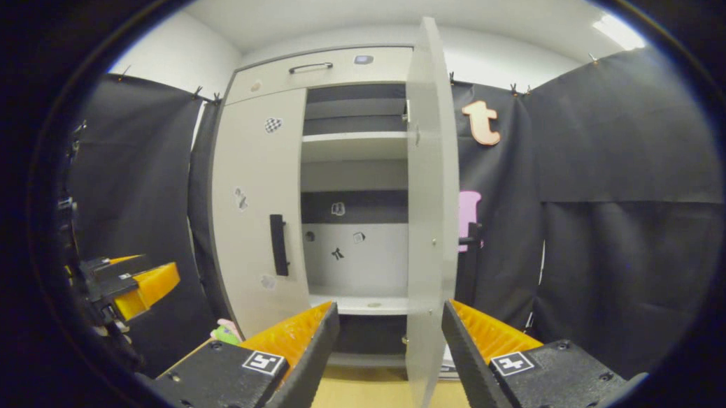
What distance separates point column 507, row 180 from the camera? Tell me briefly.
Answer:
It's about 91.9cm away.
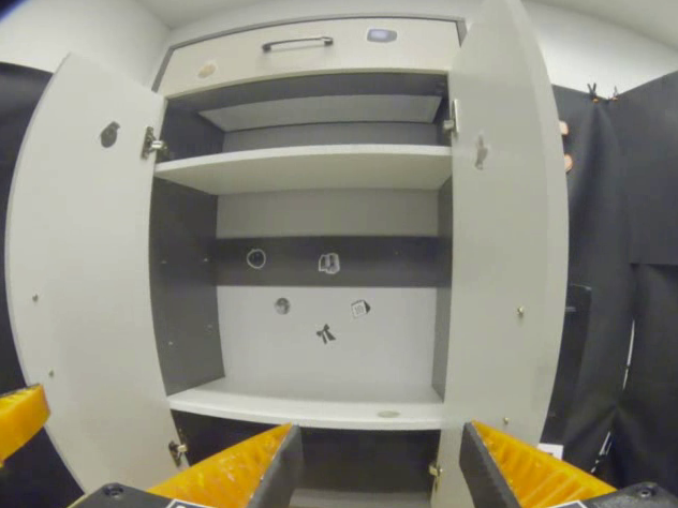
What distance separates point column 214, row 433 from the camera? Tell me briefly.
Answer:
It's about 64.8cm away.
